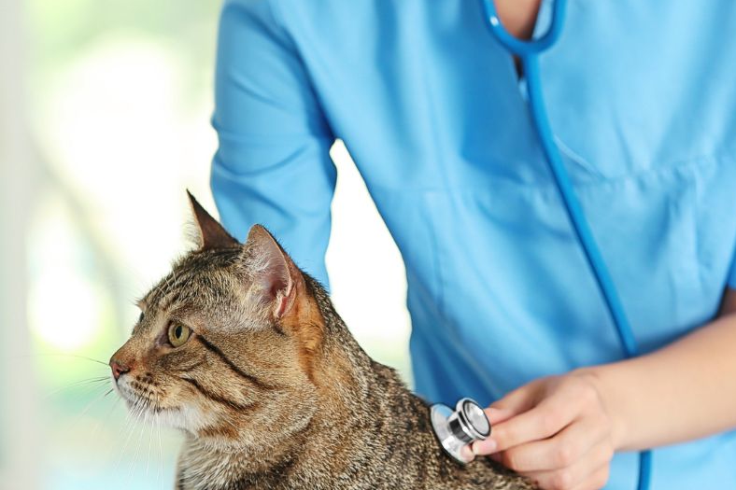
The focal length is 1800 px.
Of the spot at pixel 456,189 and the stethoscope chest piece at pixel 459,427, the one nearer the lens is the stethoscope chest piece at pixel 459,427.
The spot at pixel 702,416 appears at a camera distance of 133 centimetres.
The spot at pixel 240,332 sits 115 centimetres from the camera.
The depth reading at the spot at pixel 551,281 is 138 centimetres.
